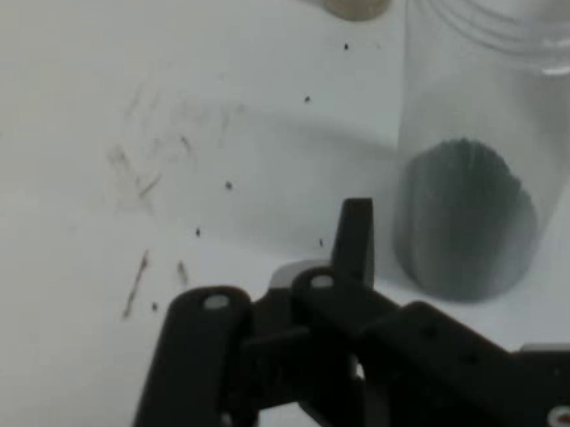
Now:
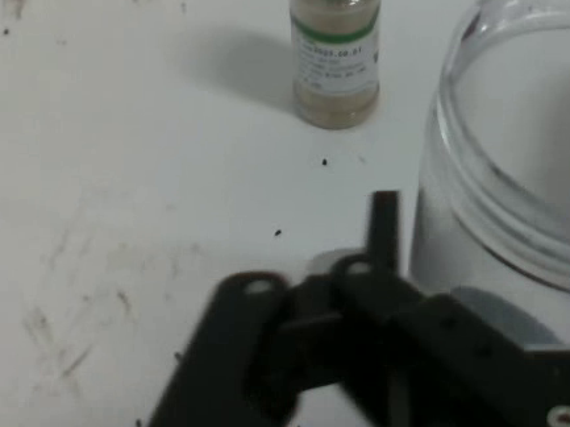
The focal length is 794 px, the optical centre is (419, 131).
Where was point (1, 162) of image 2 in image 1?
[85, 36]
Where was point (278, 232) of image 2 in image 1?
[307, 99]
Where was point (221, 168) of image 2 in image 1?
[262, 47]
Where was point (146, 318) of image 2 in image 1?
[203, 157]
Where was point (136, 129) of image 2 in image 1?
[192, 14]
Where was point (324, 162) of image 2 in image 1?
[346, 47]
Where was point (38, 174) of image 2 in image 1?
[115, 46]
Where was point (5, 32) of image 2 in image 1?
out of view
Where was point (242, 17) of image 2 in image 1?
out of view
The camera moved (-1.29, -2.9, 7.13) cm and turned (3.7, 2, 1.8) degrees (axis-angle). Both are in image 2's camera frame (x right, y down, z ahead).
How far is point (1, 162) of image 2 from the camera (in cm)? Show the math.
Match in image 1: (85, 36)
Lens distortion: too large to triangulate
Depth by eye ≈ 32.5 cm
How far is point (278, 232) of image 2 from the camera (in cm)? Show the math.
Match in image 1: (307, 99)
Lens distortion: small
With the camera's turn undone = (307, 99) rotated by (-3.7, -2, -1.8) degrees = (278, 154)
Parallax in y = 154 − 232 = -78 px
Pixels from centre = 154 − 131 = 23 px
Depth = (focal length × move down − pixels from centre × move ahead) / parallax = (794 × (-2.9) − 23 × 7.13) / (-78) = (-2302.6 − 163.99) / (-78) = -2466.59 / (-78) = 31.6 cm
